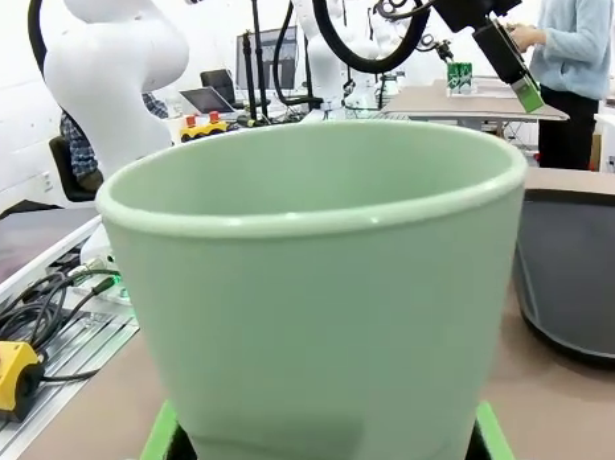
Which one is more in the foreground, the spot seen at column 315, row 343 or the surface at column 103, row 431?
spot seen at column 315, row 343
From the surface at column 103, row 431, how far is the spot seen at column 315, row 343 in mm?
229
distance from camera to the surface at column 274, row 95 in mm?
2525
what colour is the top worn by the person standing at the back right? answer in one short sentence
it's light blue.
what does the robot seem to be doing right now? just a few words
holding a cup
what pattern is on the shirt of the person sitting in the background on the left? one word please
plaid
